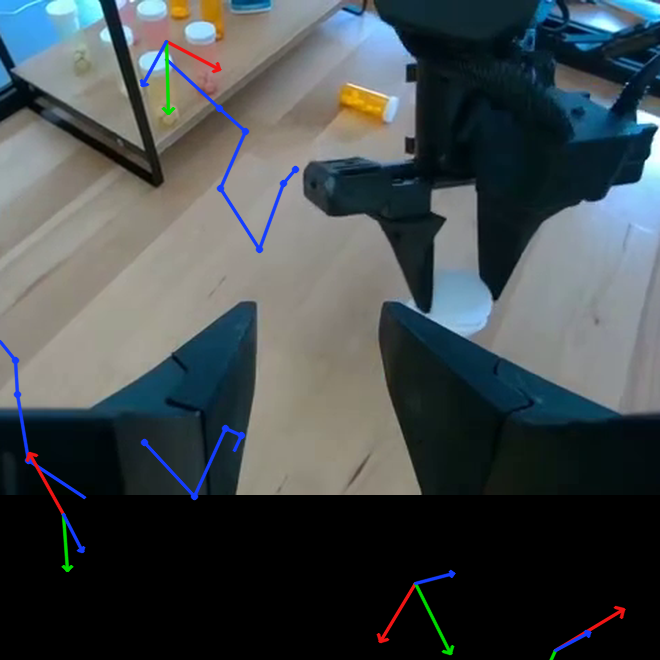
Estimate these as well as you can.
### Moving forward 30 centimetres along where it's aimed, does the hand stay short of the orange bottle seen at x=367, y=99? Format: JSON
{"answer": true}

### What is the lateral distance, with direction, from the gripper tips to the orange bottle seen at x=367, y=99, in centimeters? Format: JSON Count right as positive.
{"right_cm": 9.1}

